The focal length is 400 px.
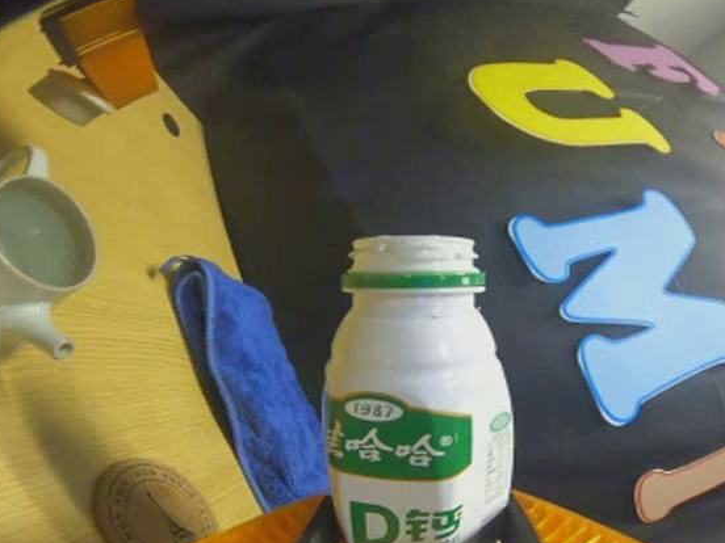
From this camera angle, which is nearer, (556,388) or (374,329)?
(374,329)

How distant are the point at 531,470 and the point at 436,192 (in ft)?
1.437

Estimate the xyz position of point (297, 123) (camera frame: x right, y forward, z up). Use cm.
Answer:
(-10.7, 59.6, 28.4)

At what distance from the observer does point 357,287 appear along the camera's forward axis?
109mm

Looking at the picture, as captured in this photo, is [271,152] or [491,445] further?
[271,152]

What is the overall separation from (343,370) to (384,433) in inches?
0.88

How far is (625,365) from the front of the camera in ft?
1.409

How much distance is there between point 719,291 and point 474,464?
612 mm

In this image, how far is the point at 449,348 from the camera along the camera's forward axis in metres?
0.100

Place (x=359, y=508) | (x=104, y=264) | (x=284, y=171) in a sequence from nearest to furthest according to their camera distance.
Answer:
1. (x=359, y=508)
2. (x=104, y=264)
3. (x=284, y=171)

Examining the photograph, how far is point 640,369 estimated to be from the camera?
424mm

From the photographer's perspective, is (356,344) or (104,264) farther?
(104,264)

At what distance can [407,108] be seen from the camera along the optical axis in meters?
0.564

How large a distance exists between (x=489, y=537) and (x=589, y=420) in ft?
1.385

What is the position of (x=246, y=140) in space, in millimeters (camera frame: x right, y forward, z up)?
(-194, 612, 264)

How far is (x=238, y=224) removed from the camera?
0.569m

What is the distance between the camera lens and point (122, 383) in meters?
0.194

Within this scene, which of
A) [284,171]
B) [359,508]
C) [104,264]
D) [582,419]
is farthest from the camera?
[284,171]

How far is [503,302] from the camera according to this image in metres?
0.477

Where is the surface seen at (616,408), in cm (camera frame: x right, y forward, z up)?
(33.8, 41.5, -18.4)

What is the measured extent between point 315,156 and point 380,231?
0.582 feet

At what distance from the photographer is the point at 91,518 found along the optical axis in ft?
0.352

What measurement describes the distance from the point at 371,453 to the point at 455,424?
0.081 ft
